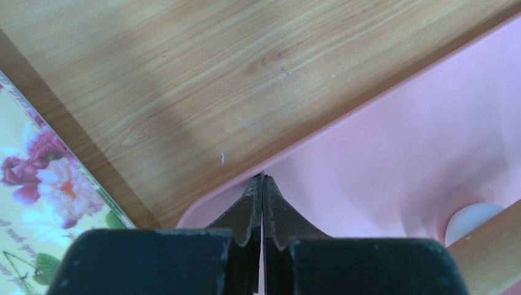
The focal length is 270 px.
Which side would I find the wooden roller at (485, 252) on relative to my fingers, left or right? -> Right, that's it.
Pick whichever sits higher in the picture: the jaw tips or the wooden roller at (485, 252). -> The jaw tips are higher in the picture.
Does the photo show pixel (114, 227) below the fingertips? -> Yes.
